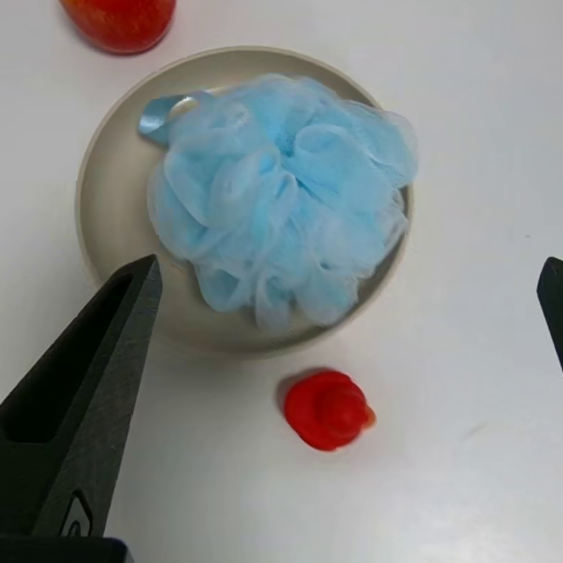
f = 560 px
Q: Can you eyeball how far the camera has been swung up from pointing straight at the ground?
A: 18°
